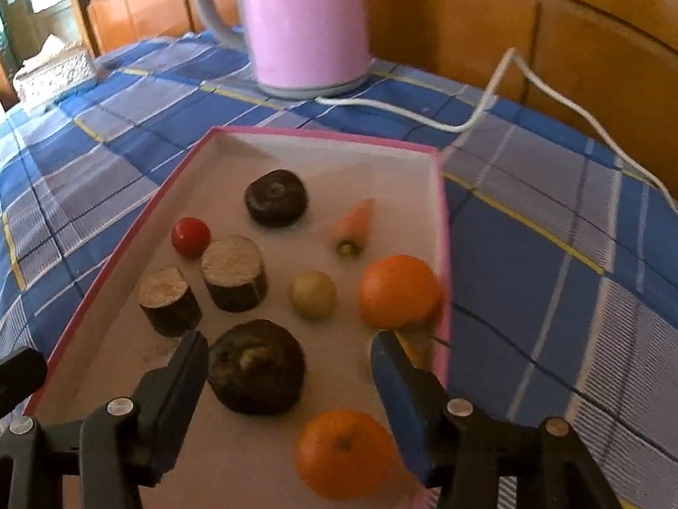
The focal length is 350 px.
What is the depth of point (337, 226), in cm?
21.9
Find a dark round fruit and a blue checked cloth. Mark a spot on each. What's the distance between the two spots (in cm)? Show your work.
Dark round fruit: at (275, 198), depth ≈ 22.5 cm
Blue checked cloth: at (586, 309), depth ≈ 17.3 cm
Difference in the image plane ≈ 22.1 cm
Depth difference = 22.5 − 17.3 = 5.2 cm
Total distance = √(difference in the image plane² + depth difference²) = √(22.1² + 5.2²) = 22.7 cm
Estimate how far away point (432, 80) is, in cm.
38.5
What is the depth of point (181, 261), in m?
0.22
